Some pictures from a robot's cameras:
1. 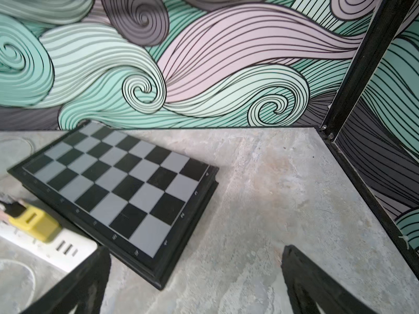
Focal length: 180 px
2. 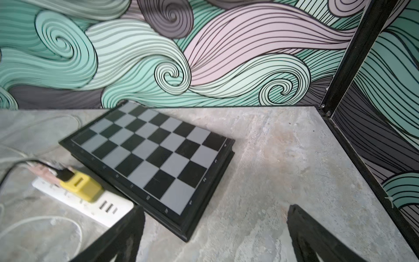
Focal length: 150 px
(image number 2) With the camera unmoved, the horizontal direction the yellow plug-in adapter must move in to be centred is right.
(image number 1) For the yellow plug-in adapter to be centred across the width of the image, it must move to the right.
